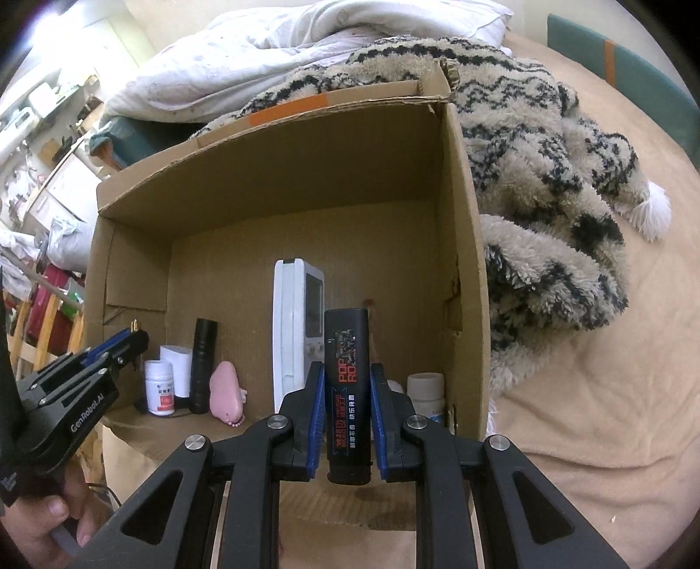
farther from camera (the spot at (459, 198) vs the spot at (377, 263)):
The spot at (377, 263).
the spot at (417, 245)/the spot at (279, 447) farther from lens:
The spot at (417, 245).
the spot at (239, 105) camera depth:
366mm.
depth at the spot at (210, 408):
195mm.
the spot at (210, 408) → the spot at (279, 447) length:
163mm.
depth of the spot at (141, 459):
179mm.
